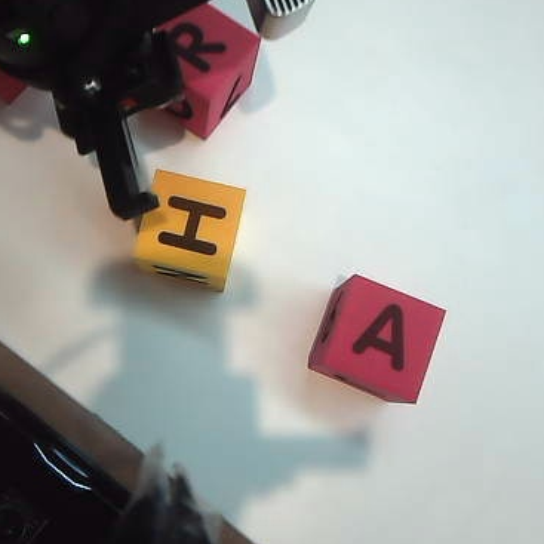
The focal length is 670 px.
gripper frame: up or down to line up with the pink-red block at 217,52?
down
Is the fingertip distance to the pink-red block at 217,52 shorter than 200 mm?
no
